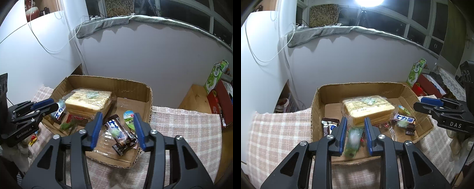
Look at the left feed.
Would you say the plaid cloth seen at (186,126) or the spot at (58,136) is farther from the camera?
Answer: the plaid cloth seen at (186,126)
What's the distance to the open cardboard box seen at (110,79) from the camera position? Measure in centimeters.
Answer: about 21 cm
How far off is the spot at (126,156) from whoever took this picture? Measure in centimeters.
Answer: about 14 cm
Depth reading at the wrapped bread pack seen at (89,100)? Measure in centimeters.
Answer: about 18 cm
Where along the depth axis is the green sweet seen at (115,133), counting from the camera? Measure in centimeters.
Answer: about 15 cm
